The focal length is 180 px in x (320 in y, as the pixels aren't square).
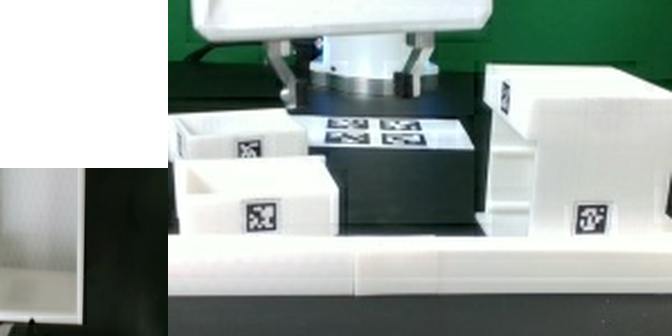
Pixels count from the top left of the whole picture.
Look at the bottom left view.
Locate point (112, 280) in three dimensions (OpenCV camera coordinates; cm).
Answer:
(3.1, 1.7, 18.6)

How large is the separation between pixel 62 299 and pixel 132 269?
75mm

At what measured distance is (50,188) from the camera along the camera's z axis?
0.541ft

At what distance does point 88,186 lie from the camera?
16.4cm

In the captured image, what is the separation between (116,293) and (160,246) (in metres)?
0.054

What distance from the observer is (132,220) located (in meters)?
0.170

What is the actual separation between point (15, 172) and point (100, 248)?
3.50 inches

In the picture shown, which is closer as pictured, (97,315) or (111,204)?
(111,204)

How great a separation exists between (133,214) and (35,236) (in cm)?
9.8

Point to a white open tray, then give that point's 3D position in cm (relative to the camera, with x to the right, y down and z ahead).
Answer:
[27, 220], at (-5.4, -1.7, 17.2)

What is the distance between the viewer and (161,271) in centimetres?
18.2

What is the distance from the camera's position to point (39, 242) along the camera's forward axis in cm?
17.7

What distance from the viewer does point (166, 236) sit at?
0.173m

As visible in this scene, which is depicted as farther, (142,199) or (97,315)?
(97,315)

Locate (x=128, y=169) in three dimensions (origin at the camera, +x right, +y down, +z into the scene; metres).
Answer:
(0.041, -0.043, 0.159)

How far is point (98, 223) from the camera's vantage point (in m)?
0.172

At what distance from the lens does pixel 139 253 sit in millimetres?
178
